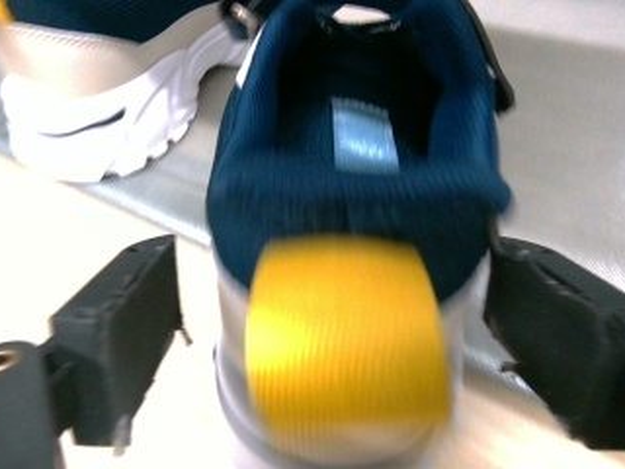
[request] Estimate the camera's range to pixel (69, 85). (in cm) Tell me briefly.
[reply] 17.2 cm from the camera.
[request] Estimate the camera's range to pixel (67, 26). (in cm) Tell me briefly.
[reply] 15.7 cm from the camera.
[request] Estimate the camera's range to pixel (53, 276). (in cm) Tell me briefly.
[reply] 18.7 cm from the camera.
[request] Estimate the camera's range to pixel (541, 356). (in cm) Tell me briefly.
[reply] 7.8 cm from the camera.
